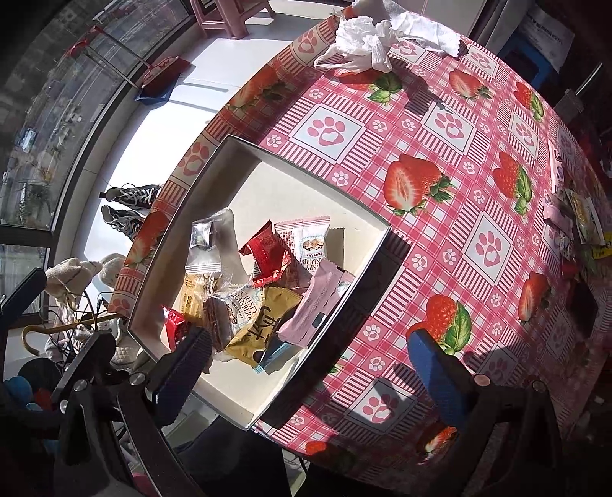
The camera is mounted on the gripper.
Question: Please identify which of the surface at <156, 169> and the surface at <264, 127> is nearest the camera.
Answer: That's the surface at <264, 127>.

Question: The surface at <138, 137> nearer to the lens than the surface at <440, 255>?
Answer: no

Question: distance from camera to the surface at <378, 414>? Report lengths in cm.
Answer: About 25.4 centimeters.

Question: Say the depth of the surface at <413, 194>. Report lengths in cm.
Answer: 25.9 centimeters.

